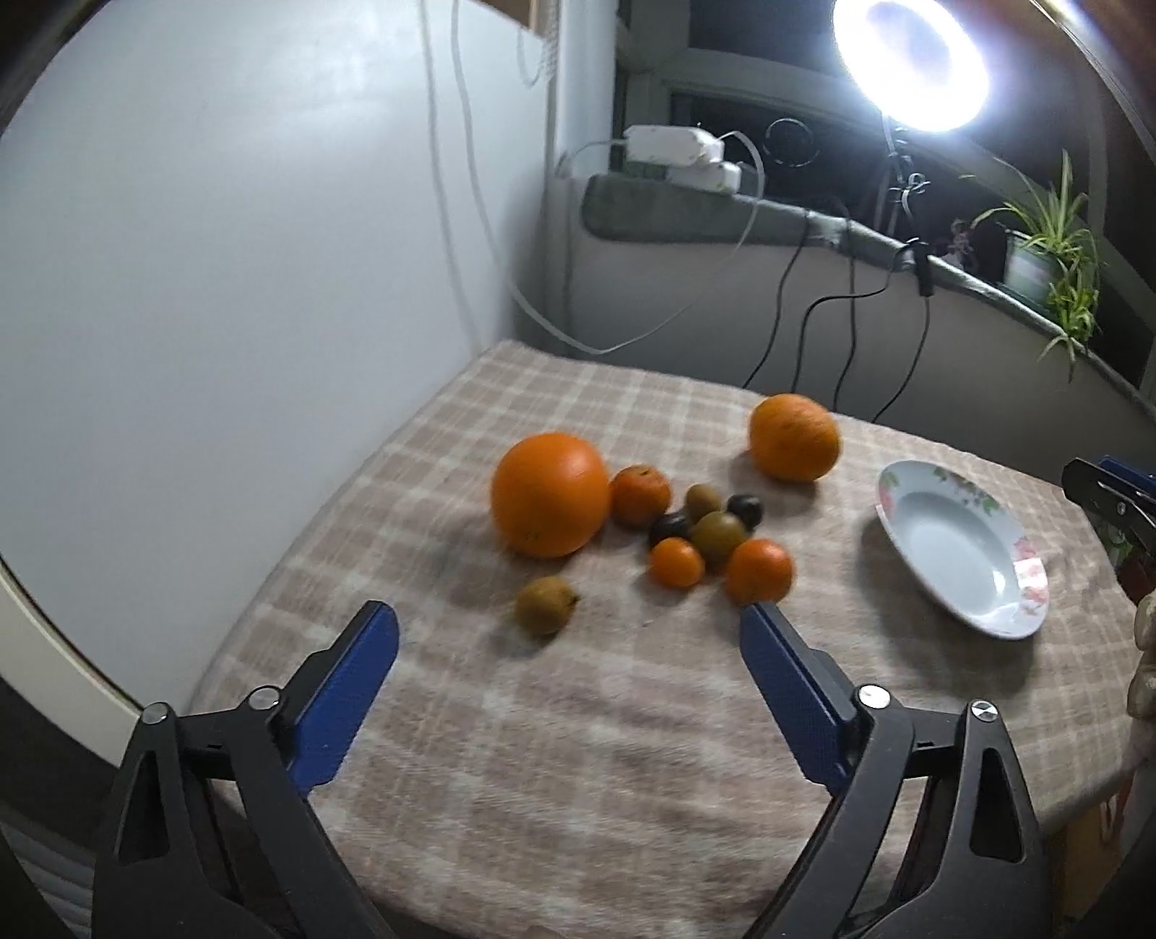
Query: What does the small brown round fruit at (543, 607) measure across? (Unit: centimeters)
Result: Approximately 2.9 cm.
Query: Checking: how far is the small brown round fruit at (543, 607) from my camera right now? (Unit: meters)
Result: I'd estimate 0.192 m.
